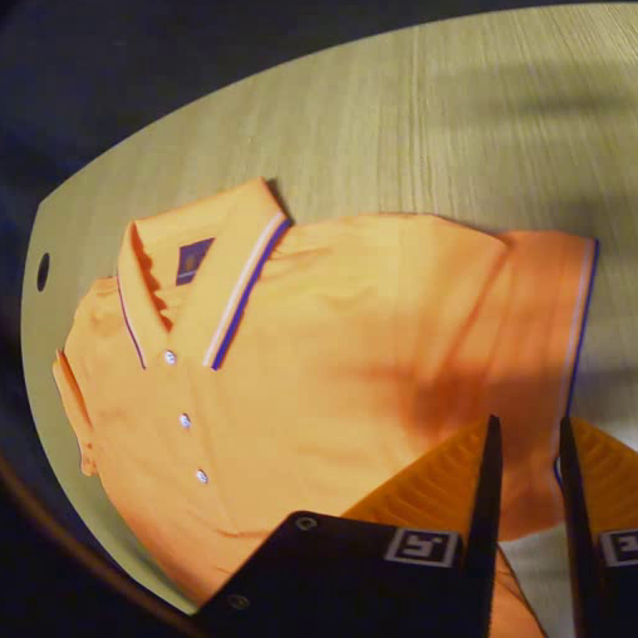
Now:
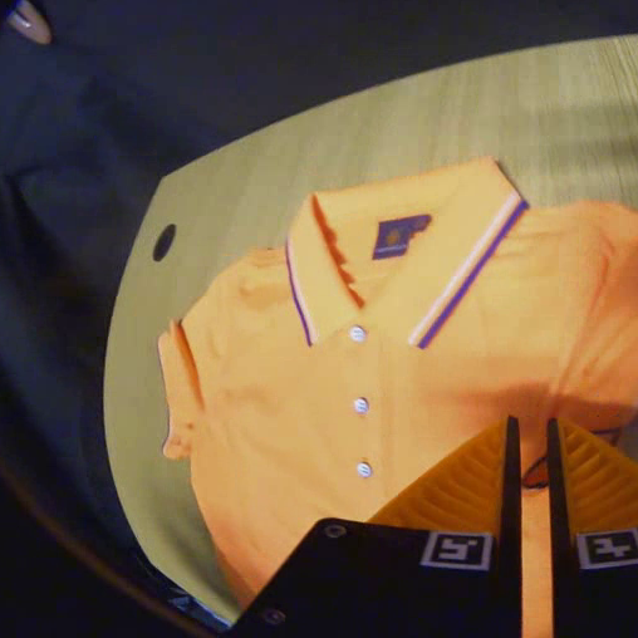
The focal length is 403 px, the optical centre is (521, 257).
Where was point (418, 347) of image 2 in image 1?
[212, 368]
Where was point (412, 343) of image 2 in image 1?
[207, 365]
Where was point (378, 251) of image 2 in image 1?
[180, 277]
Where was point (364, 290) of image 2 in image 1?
[172, 316]
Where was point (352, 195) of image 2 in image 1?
[160, 222]
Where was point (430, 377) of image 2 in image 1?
[230, 393]
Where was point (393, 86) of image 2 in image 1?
[208, 97]
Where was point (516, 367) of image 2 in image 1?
[285, 385]
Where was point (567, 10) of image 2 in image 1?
[357, 5]
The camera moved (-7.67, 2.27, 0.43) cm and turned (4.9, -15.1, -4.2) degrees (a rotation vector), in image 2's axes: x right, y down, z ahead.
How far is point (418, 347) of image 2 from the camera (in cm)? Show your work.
In image 1: (212, 368)
Lens distortion: too large to triangulate
Estimated depth ~ 20.3 cm
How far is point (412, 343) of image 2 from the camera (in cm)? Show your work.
In image 1: (207, 365)
Lens distortion: too large to triangulate
Estimated depth ~ 20.2 cm
